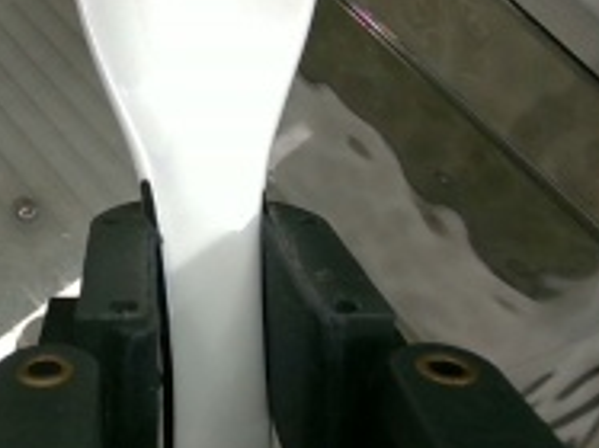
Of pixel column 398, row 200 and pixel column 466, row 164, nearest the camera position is pixel column 466, row 164.
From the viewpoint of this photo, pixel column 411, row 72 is 179mm away.
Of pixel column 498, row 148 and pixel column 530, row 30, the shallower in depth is pixel column 498, row 148.
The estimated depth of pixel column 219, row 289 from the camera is 87mm.
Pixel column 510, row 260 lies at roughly 264mm from the camera.
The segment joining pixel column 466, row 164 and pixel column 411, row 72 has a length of 27mm.
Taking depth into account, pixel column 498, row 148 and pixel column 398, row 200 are 82mm apart.
